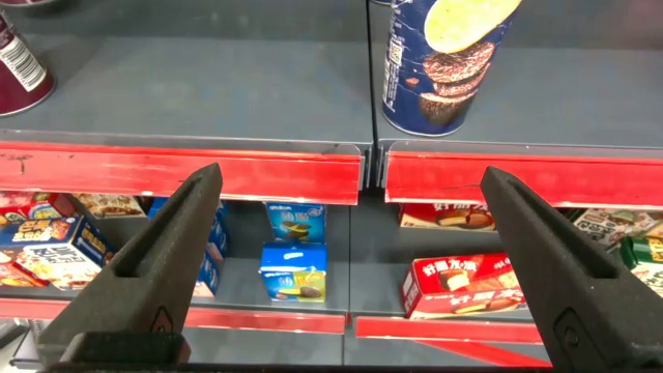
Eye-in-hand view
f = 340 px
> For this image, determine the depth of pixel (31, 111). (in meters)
0.288
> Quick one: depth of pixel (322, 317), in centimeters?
70.0
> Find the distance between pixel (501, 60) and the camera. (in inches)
13.2
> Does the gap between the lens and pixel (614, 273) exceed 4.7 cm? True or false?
true
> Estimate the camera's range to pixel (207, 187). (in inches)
4.3
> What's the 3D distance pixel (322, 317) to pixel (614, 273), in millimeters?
673
